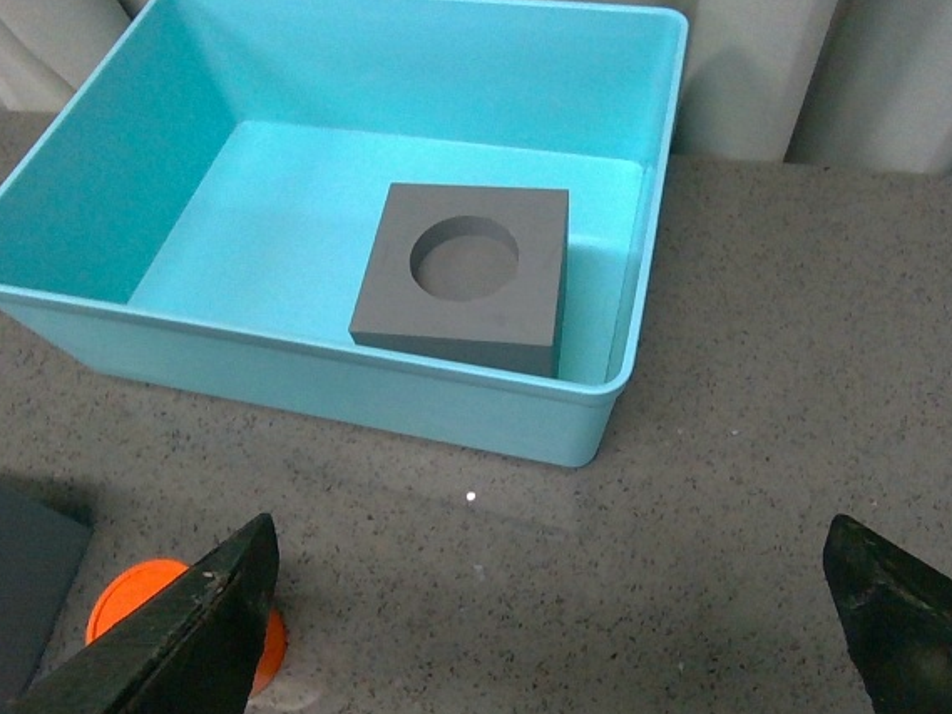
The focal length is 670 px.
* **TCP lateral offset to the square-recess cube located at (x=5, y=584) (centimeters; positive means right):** -22.0
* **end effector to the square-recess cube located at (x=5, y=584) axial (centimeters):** 13.2
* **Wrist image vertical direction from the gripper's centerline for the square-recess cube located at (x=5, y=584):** down
